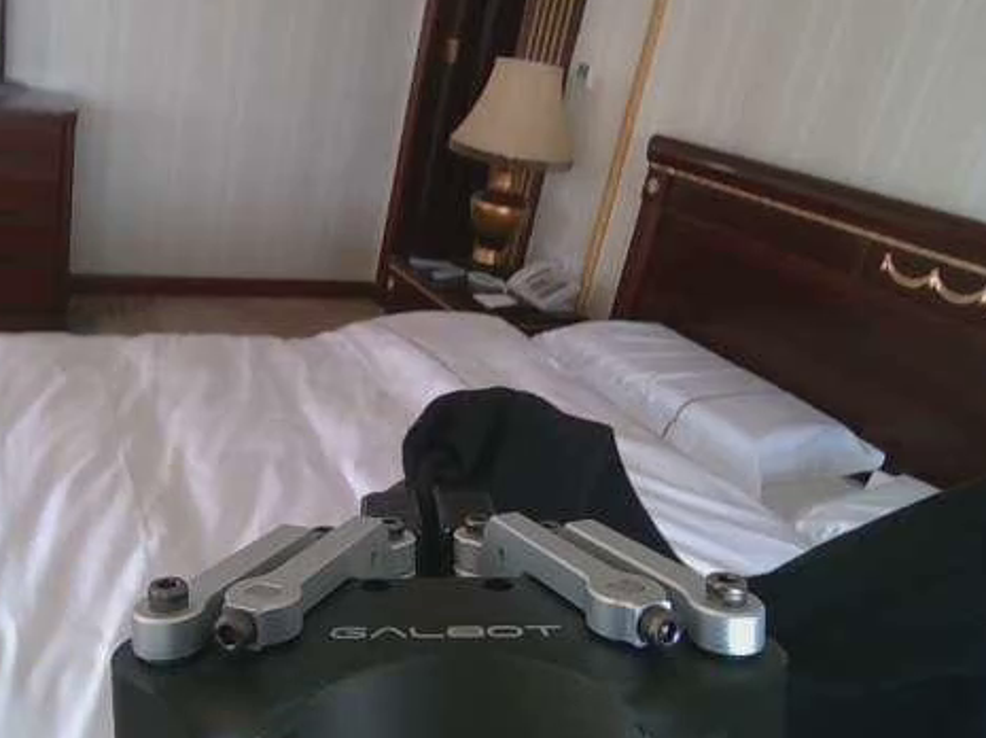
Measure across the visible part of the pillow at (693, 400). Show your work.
Real size: about 73.3 cm
Opposite edges: (567, 329), (828, 476)
Size in the image = sqrt((828 - 567)^2 + (476 - 329)^2) = 300 px
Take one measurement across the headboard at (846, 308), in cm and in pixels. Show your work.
Real size: about 51.7 cm
Opposite edges: (820, 406), (877, 195)
Size in the image = sqrt((877 - 820)^2 + (406 - 195)^2) = 219 px
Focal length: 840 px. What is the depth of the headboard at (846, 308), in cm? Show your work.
Depth = focal length * real size / size in the image = 840 * 51.7 / 219 = 198.3 cm
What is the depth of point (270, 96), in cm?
374.9
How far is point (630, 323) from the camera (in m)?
2.372
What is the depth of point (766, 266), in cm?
216.3
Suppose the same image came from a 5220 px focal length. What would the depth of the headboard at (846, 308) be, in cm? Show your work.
Depth = focal length * real size / size in the image = 5220 * 51.7 / 219 = 1232.3 cm
